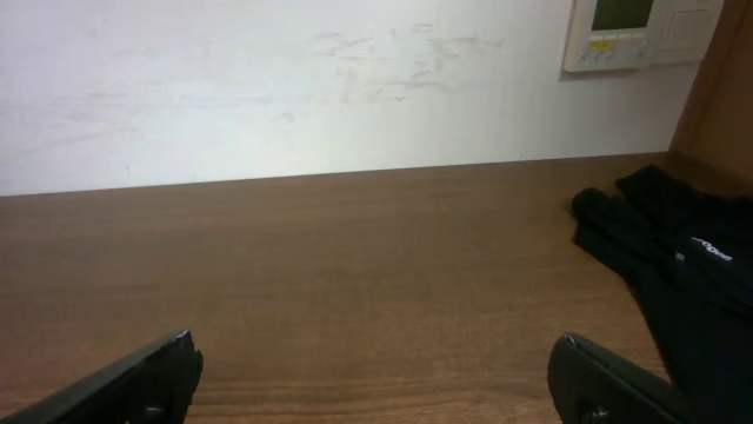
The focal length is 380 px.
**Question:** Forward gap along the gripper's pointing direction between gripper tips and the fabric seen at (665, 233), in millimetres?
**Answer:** 290 millimetres

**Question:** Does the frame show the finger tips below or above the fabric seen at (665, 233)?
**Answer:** below

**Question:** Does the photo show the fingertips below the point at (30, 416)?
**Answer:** no

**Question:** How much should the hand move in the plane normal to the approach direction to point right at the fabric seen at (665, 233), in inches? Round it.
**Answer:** 12 inches right and 5 inches down

